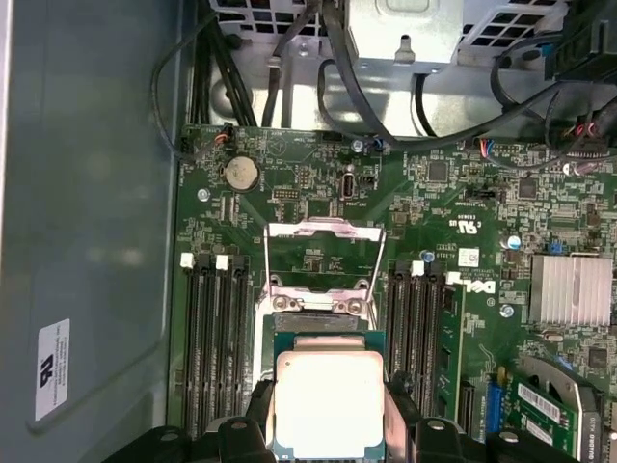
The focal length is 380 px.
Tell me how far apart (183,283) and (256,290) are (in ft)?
0.15

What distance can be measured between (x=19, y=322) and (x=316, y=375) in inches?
3.95

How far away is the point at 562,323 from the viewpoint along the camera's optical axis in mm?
240

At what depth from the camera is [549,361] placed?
201 millimetres

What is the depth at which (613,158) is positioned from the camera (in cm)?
24.3

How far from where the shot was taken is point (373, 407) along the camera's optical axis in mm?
150

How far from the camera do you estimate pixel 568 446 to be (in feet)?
0.57

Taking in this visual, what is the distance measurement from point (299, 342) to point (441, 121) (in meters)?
0.18

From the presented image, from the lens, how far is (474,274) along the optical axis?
242 mm

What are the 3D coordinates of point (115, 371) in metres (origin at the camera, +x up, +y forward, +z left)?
(-0.062, 0.174, 0.088)

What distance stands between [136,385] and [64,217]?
11.2 centimetres

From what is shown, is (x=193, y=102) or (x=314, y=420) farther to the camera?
(x=193, y=102)

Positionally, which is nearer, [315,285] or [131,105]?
[131,105]

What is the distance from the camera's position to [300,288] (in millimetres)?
235

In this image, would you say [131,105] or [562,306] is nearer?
[131,105]

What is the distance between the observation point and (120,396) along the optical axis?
0.18 metres

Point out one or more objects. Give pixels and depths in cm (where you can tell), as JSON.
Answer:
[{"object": "socket", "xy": [318, 323]}, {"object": "cpu", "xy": [329, 399], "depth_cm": 15.0}, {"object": "finned heatsink", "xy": [576, 290], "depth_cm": 23.2}]

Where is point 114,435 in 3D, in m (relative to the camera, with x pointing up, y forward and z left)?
(-0.094, 0.179, 0.092)
